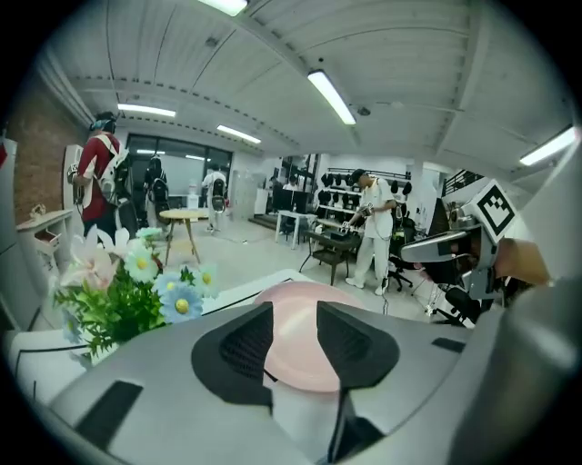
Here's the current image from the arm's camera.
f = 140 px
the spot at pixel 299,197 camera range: 111.7 in
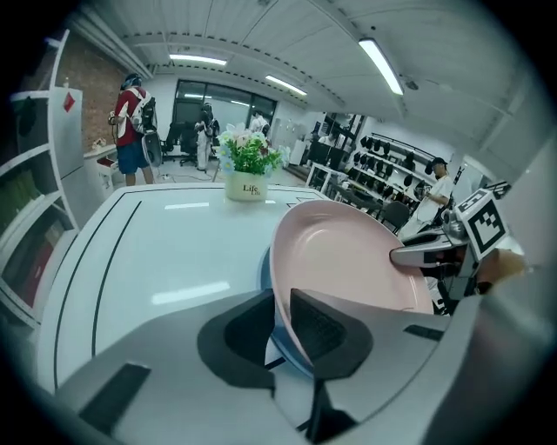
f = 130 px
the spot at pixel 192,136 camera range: 105.3 in
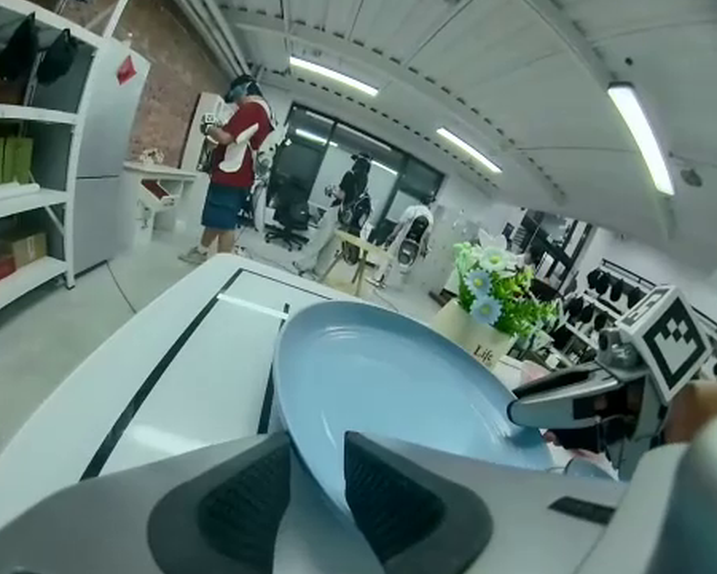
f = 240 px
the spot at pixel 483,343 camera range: 13.0 in
